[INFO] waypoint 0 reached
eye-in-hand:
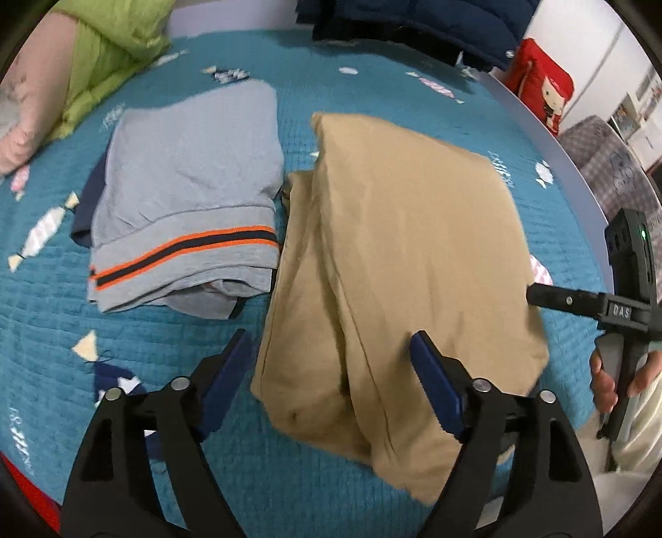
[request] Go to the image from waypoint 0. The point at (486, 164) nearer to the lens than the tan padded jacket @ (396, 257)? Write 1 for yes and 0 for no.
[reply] 0
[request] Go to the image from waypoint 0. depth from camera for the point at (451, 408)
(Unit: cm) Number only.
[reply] 6.5
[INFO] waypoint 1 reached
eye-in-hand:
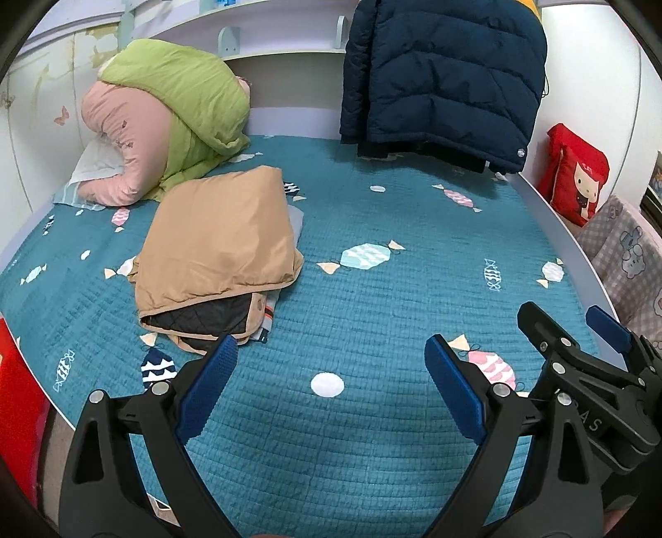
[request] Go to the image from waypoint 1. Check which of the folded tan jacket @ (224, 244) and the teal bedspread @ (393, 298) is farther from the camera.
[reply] teal bedspread
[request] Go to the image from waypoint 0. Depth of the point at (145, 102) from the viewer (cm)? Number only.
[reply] 30.0
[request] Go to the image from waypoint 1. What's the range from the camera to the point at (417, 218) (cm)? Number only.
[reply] 58.5
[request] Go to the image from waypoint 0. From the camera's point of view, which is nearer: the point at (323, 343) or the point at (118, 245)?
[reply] point at (323, 343)
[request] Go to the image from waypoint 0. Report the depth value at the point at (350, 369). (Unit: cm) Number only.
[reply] 11.6
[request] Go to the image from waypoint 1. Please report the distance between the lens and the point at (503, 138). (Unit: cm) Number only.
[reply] 50.3
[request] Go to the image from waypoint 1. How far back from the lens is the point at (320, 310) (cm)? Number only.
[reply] 39.2
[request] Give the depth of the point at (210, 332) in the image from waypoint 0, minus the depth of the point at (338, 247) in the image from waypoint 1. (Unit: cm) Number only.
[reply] -31.8
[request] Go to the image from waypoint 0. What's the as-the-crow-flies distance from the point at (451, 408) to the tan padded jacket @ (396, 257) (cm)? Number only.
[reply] 8.6
